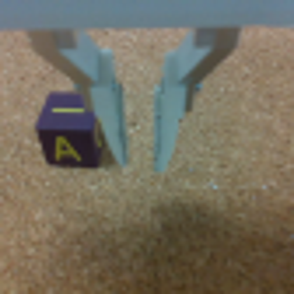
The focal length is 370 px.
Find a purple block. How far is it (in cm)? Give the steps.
Pixel: (68, 134)
Edges: (68, 92), (68, 166)
Size in pixels = 166 - 92 = 74 px
Actual size ≈ 4.8 cm
Depth = focal length × actual size / size in pixels = 370 × 4.8 / 74 = 24.0 cm
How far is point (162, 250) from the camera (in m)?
0.208
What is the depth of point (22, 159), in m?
0.253
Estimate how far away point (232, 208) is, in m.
0.227
